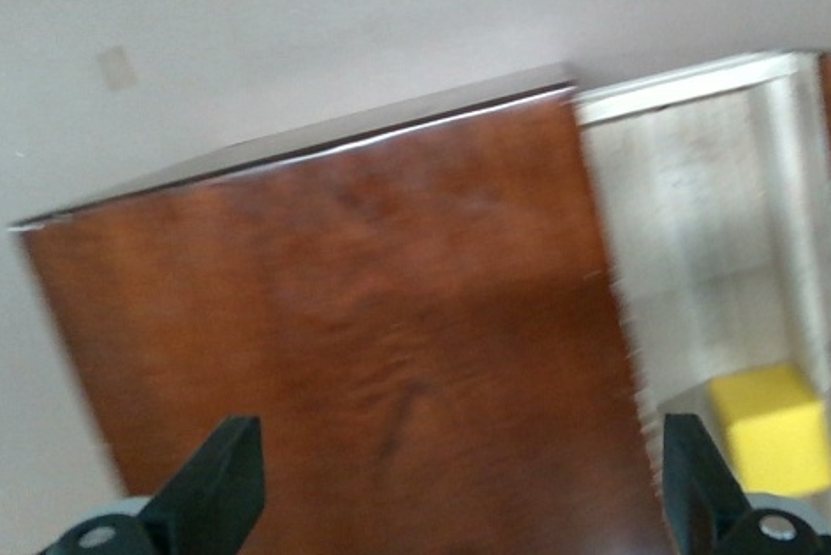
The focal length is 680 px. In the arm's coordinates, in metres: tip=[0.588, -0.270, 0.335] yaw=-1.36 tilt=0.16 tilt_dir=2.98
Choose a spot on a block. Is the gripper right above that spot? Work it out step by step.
Block: pixel (770, 411)
Going straight down, the gripper lands at: (500, 255)
Gap right in the picture ≈ 0.137 m
Gap up in the picture ≈ -0.106 m
Picture right, in the arm's axes = (cos(yaw), sin(yaw)) = (cos(-1.36), sin(-1.36)) = (0.209, -0.978)
Picture up, in the arm's axes = (-sin(yaw), cos(yaw)) = (0.978, 0.209)
Move = gap right × picture right + gap up × picture up = 0.137 × (0.209, -0.978) + (-0.106) × (0.978, 0.209) = (-0.075, -0.156) m
Target = tip + move = (0.588, -0.270) + (-0.075, -0.156) = (0.513, -0.426) m
Distance to move = √((-0.075)² + (-0.156)²) = 0.173 m
Lined up (within 0.02 m)? 0.173 ≥ 0.02, so no
